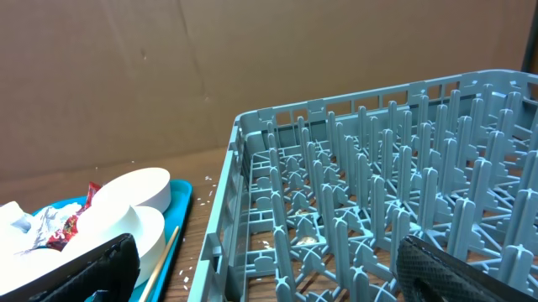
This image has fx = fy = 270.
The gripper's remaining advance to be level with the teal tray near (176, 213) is 10.7 in.
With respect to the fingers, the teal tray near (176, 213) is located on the left.
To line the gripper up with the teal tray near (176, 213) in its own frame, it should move 5.6 in left and 7.6 in down.
